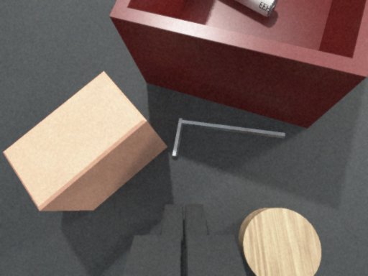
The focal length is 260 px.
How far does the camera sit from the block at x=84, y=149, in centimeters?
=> ~12.5 centimetres.
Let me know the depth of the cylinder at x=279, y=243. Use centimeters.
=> ~13.2 centimetres.
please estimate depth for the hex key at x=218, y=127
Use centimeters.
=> ~17.7 centimetres.
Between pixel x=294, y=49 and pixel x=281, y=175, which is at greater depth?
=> Pixel x=281, y=175.
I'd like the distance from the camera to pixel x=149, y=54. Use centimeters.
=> ~15.2 centimetres.
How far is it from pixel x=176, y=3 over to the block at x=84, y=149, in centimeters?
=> ~12.8 centimetres.
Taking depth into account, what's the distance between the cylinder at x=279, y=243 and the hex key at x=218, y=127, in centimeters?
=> ~8.0 centimetres.
